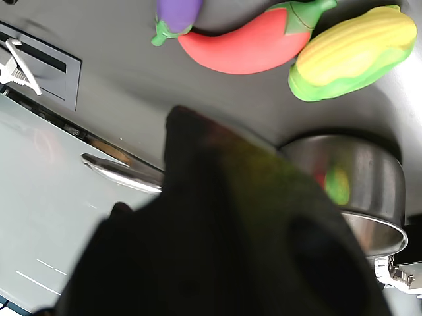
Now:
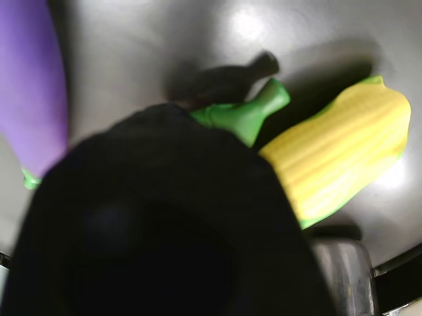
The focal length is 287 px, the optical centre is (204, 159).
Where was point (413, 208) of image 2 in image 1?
out of view
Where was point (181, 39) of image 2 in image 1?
out of view
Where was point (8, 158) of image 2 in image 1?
[139, 26]
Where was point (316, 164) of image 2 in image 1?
[351, 40]
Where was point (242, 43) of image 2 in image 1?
out of view
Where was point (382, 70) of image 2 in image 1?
[402, 5]
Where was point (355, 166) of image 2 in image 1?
[374, 47]
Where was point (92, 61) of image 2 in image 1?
out of view
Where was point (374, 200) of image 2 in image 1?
[411, 120]
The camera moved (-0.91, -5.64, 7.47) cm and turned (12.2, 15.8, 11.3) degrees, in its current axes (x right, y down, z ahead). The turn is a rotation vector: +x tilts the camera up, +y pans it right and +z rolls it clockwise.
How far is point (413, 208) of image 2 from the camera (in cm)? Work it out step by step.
Match in image 1: out of view, so can't triangulate
Estimated depth ≈ 23.0 cm
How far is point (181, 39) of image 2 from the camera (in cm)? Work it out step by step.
Match in image 1: out of view, so can't triangulate
Estimated depth ≈ 10.4 cm
